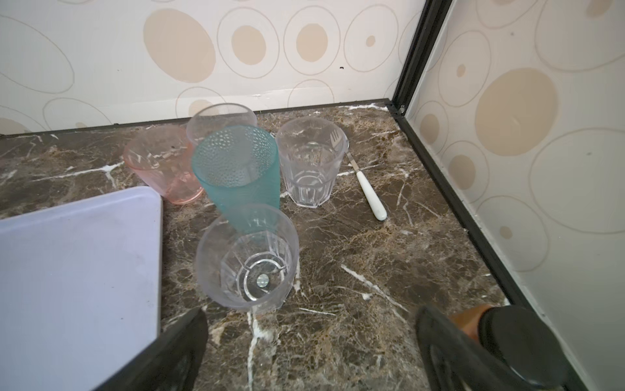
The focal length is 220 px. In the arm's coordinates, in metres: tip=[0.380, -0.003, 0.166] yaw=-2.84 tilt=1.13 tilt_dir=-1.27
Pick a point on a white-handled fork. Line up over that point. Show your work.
White-handled fork: at (367, 186)
Spot straight below the gripper: (308, 350)
Gap right in the picture ≈ 0.085 m
Gap up in the picture ≈ 0.187 m
Picture right, in the arm's axes = (cos(yaw), sin(yaw)) = (cos(-2.84), sin(-2.84)) = (-0.955, -0.297)
Picture up, in the arm's axes = (-sin(yaw), cos(yaw)) = (0.297, -0.955)
Move = gap right × picture right + gap up × picture up = 0.085 × (-0.955, -0.297) + 0.187 × (0.297, -0.955) = (-0.026, -0.204) m
New position = tip + move = (0.380, -0.003) + (-0.026, -0.204) = (0.354, -0.207) m
Length of the move = √((-0.026)² + (-0.204)²) = 0.206 m
Lined up already (within 0.02 m)? 0.206 ≥ 0.02, so no
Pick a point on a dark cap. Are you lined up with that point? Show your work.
Dark cap: at (507, 338)
Spot straight below the gripper: (308, 350)
Gap right in the picture ≈ 0.123 m
Gap up in the picture ≈ -0.003 m
Picture right, in the arm's axes = (cos(yaw), sin(yaw)) = (cos(-2.84), sin(-2.84)) = (-0.955, -0.297)
Picture up, in the arm's axes = (-sin(yaw), cos(yaw)) = (0.297, -0.955)
Move = gap right × picture right + gap up × picture up = 0.123 × (-0.955, -0.297) + (-0.003) × (0.297, -0.955) = (-0.118, -0.034) m
New position = tip + move = (0.380, -0.003) + (-0.118, -0.034) = (0.262, -0.037) m
Length of the move = √((-0.118)² + (-0.034)²) = 0.123 m
Lined up (within 0.02 m)? 0.123 ≥ 0.02, so no
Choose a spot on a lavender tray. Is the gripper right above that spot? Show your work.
Lavender tray: at (78, 270)
Spot straight below the gripper: (308, 350)
Gap right in the picture ≈ -0.263 m
Gap up in the picture ≈ 0.072 m
Picture right, in the arm's axes = (cos(yaw), sin(yaw)) = (cos(-2.84), sin(-2.84)) = (-0.955, -0.297)
Picture up, in the arm's axes = (-sin(yaw), cos(yaw)) = (0.297, -0.955)
Move = gap right × picture right + gap up × picture up = -0.263 × (-0.955, -0.297) + 0.072 × (0.297, -0.955) = (0.273, 0.009) m
New position = tip + move = (0.380, -0.003) + (0.273, 0.009) = (0.653, 0.006) m
Length of the move = √(0.273² + 0.009²) = 0.273 m
Lined up (within 0.02 m)? 0.273 ≥ 0.02, so no
